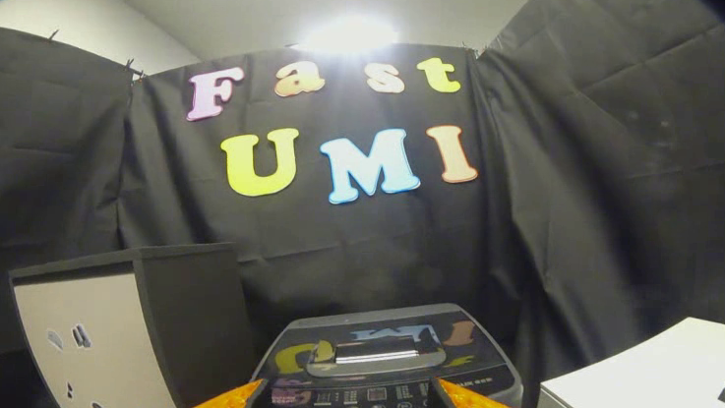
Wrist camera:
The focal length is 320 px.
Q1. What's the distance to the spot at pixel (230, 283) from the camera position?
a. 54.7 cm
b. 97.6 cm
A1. a

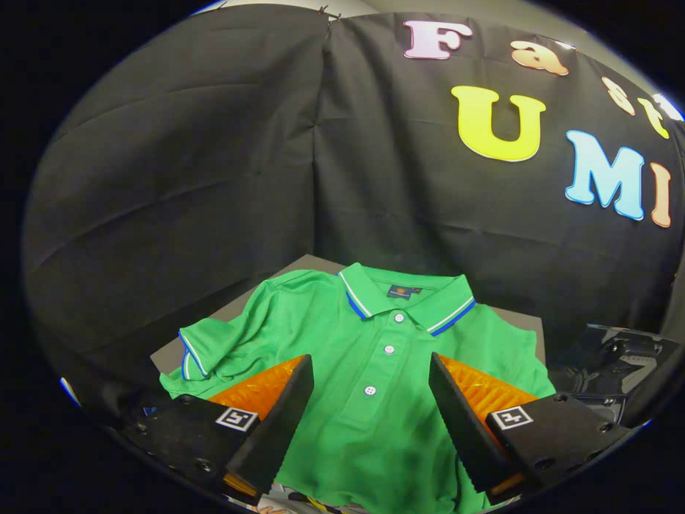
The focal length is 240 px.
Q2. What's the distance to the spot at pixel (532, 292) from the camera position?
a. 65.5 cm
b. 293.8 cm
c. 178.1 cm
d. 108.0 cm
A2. a

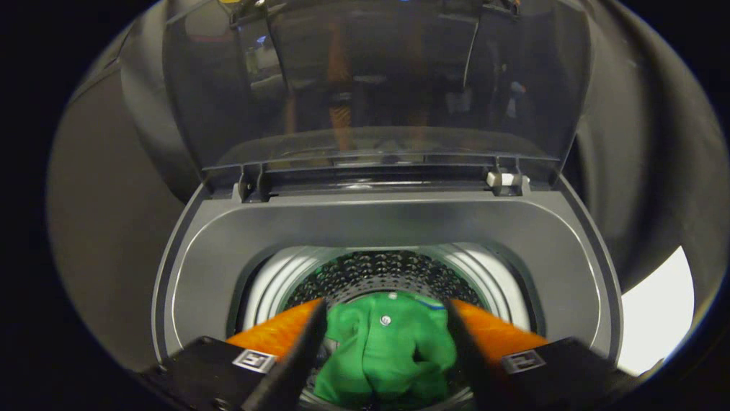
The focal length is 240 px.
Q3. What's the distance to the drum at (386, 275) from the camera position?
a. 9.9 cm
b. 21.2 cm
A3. b

